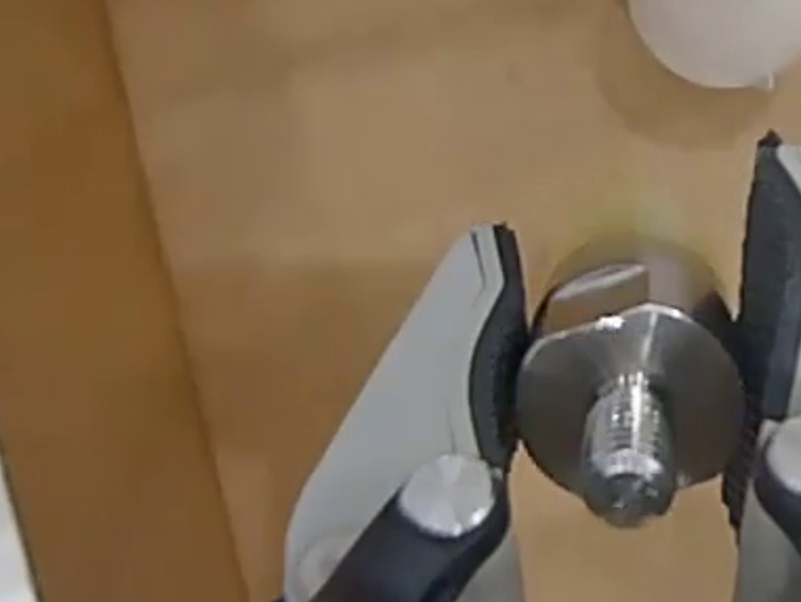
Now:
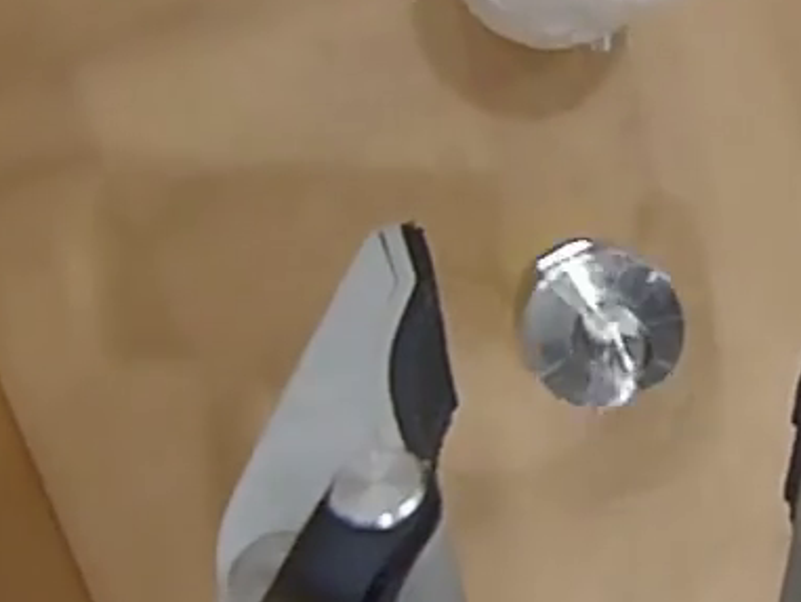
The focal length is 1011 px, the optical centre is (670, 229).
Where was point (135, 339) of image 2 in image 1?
[312, 321]
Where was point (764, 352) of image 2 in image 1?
out of view
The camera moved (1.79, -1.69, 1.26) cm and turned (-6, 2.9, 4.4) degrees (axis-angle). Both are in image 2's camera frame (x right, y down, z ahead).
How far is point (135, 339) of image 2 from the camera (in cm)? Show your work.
Same point in image 1: (312, 321)
Lens distortion: small
Corrected for the turn = (312, 321) rotated by (6, -2.9, -4.4) degrees = (260, 245)
Parallax in x = 260 − 135 = 125 px
Pixels from centre = 260 − 670 = -410 px
Depth = (focal length × move right − pixels from centre × move ahead) ÷ parallax = (1011 × 1.79 − (-410) × 1.26) ÷ 125 = (1809.69 − (-516.6)) ÷ 125 = 2326.29 ÷ 125 = 18.6 cm
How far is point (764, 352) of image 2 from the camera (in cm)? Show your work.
Same point in image 1: out of view, so can't triangulate
Estimated depth ≈ 20.5 cm
